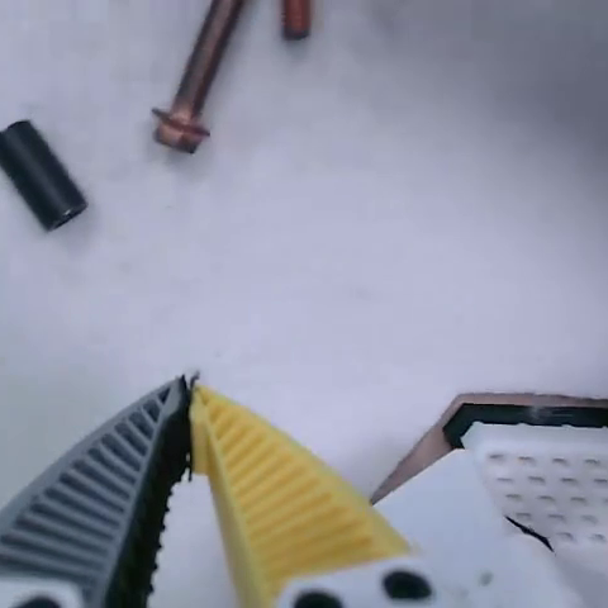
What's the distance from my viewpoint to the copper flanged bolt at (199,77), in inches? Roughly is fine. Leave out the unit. 7
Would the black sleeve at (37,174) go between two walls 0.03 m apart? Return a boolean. True
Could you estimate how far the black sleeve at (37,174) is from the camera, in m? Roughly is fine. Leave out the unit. 0.19
